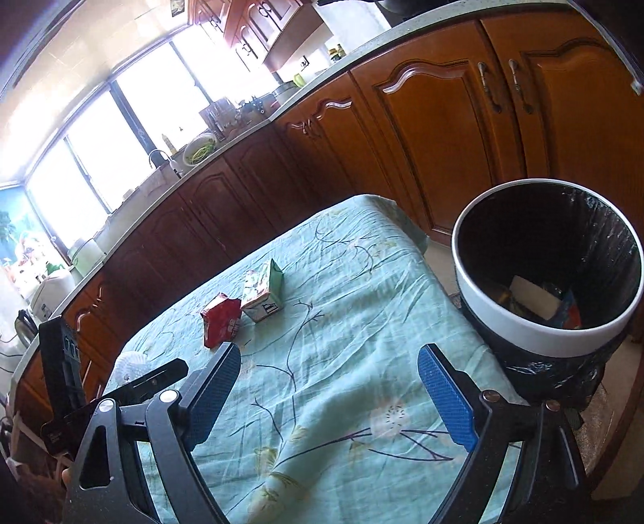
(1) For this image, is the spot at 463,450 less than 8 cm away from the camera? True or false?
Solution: false
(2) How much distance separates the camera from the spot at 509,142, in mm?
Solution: 353 mm
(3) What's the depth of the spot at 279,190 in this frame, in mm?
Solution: 1474 mm
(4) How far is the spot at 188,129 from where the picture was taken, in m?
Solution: 1.492 m
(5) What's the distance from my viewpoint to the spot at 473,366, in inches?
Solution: 5.5 in
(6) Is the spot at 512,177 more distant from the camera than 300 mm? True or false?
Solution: true
